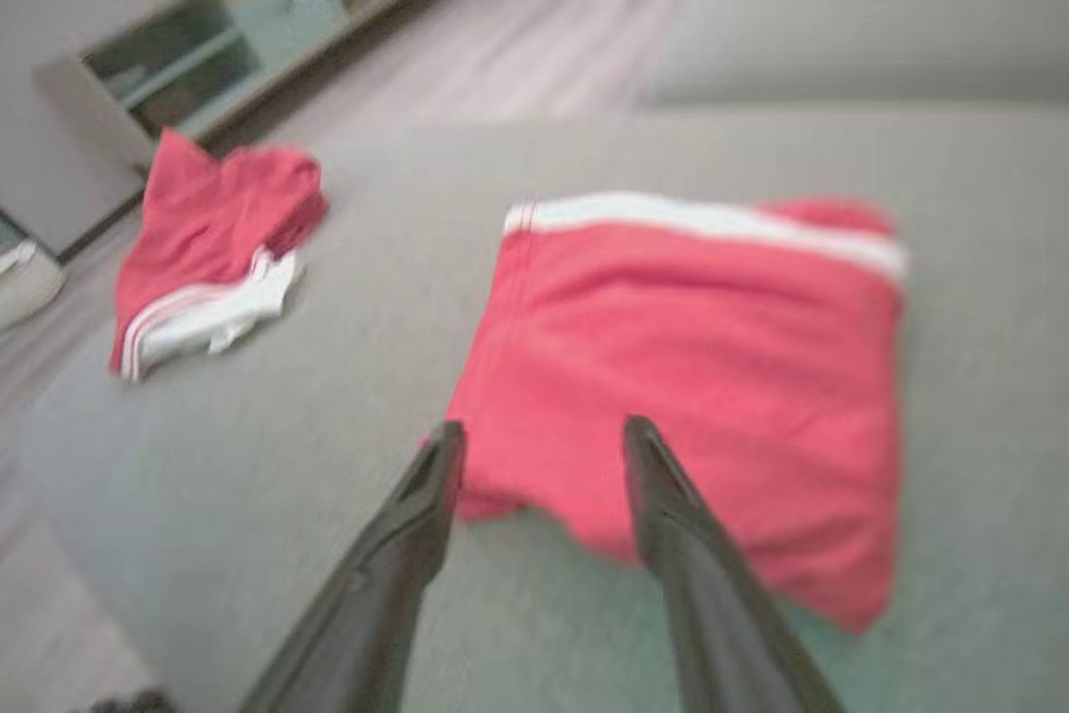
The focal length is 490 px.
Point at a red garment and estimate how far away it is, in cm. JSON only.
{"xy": [697, 315], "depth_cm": 17.2}
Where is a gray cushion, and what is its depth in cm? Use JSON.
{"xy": [213, 473], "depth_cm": 27.9}
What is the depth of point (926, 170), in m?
0.239
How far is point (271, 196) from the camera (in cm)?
38.7
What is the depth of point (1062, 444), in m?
0.149
